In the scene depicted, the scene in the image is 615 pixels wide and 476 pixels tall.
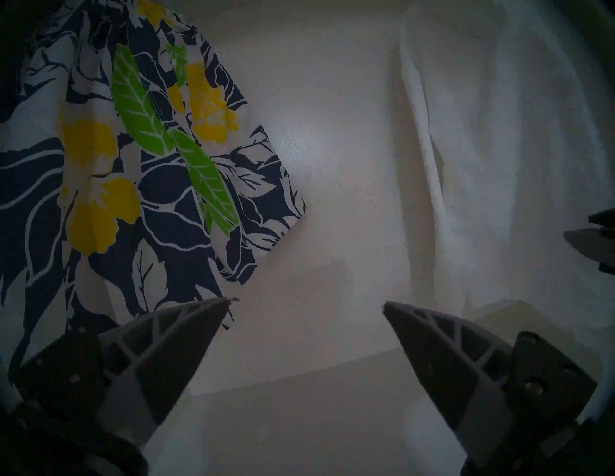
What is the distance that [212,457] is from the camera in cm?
36.4

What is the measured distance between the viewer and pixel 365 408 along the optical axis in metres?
0.424

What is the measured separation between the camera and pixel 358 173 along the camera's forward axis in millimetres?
524

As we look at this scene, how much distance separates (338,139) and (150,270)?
0.447 m

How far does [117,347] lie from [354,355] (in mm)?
614

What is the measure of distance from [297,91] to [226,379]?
2.369ft

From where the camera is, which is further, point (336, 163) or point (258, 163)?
point (336, 163)

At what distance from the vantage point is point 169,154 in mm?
261

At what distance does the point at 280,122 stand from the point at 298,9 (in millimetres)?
284

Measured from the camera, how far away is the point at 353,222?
539 millimetres

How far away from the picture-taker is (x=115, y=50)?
198mm

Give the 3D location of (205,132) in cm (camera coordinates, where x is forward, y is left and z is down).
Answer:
(36.2, 16.5, -17.0)

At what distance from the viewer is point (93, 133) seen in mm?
179

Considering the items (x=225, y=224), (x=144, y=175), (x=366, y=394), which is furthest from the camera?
(x=366, y=394)

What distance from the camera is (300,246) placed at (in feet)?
1.771

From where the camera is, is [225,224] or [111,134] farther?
[225,224]

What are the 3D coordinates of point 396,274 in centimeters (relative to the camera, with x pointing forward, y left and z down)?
(56.0, -21.9, 9.2)

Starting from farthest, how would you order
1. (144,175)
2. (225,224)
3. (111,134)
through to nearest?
(225,224) > (144,175) > (111,134)

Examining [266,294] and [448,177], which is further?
[266,294]

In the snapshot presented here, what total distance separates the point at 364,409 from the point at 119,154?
0.563 metres

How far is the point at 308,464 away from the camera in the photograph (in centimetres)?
32.7

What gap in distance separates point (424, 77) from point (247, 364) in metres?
0.781

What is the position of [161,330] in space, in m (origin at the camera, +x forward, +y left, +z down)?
(0.075, 0.050, 0.032)
